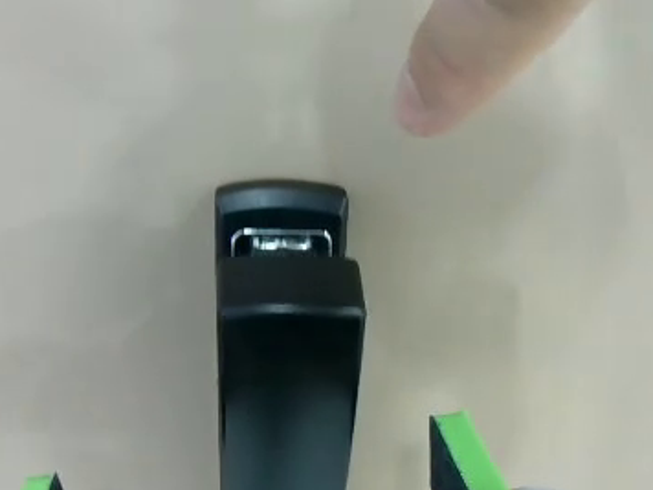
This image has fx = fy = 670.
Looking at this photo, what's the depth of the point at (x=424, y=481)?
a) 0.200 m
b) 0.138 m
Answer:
a
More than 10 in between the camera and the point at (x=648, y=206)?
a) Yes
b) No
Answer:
b
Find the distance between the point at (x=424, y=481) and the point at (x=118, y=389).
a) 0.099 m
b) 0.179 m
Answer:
a
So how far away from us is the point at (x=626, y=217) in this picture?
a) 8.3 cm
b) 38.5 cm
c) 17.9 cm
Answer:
c
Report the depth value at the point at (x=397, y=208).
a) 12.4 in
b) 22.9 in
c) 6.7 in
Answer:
c
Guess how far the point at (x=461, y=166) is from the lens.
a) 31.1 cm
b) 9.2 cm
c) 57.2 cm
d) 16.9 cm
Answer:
d
